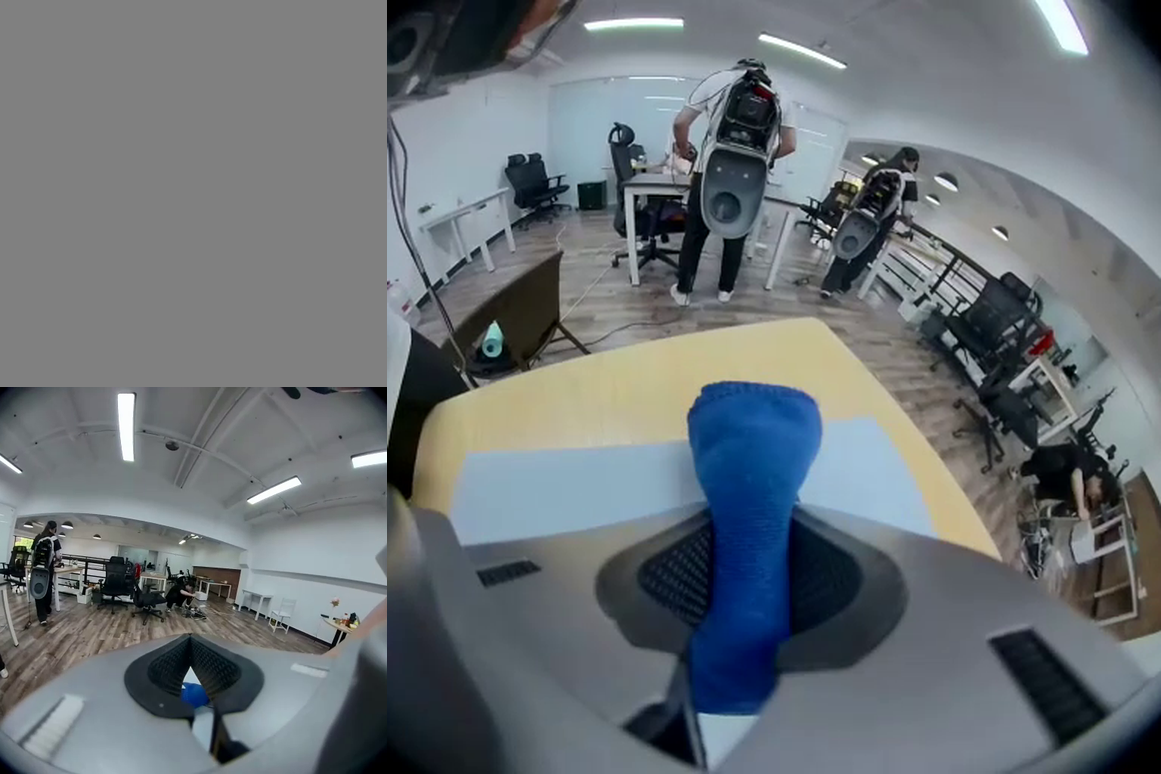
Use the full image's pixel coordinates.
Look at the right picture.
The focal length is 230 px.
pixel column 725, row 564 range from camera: 7.8cm.
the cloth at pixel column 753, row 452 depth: 8.1cm.
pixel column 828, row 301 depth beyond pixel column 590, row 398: 195.9cm.
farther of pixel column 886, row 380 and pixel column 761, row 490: Pixel column 886, row 380.
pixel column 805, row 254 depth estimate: 290.6cm.
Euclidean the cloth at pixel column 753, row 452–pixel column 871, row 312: 259.5cm.
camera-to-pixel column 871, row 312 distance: 230.0cm.
